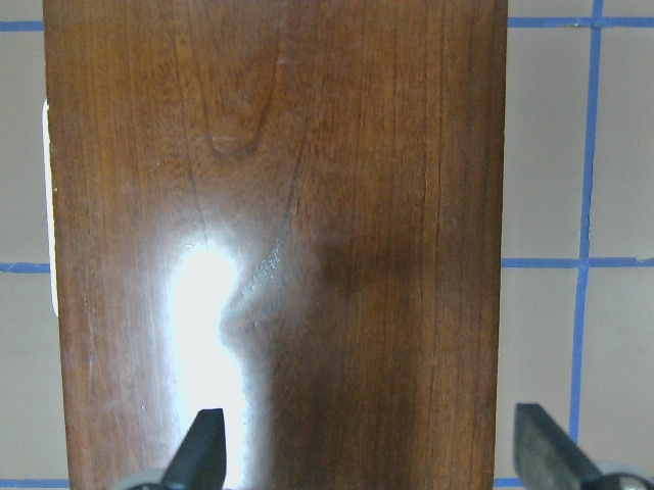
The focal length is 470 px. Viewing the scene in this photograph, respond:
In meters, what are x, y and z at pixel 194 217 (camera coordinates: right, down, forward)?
(-0.078, -0.017, 0.273)

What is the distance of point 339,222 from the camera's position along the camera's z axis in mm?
273

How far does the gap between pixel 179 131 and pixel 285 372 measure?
0.500 ft

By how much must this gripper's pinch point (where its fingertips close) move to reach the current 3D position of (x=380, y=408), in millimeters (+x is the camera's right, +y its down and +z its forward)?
(18, 40, 123)

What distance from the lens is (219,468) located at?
0.455ft

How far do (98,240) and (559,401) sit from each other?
0.474m

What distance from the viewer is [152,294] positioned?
0.907ft

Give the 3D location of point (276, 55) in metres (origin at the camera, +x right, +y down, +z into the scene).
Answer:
(-0.030, -0.107, 0.265)

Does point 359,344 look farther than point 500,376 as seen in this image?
No

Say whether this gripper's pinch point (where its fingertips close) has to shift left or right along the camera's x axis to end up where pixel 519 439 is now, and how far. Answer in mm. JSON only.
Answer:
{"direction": "right", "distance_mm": 44}

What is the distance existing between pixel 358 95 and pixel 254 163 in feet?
0.229

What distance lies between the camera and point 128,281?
27.5cm

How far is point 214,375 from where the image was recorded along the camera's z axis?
0.922 feet

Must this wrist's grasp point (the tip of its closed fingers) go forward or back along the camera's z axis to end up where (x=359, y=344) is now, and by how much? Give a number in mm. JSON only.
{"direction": "forward", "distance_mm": 120}

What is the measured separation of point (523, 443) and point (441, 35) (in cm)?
21.6

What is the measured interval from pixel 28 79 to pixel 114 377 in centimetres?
35.8

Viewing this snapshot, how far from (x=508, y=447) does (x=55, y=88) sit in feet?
1.711

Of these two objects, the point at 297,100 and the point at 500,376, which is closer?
the point at 297,100

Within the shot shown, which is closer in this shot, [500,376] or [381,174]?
[381,174]

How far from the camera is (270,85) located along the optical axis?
266mm

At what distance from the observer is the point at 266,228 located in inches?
10.76

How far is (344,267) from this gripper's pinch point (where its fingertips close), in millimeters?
124

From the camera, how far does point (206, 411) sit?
141 millimetres

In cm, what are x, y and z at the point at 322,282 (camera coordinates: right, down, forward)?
(-0.4, 2.1, 27.6)

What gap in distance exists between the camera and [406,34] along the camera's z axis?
264 mm
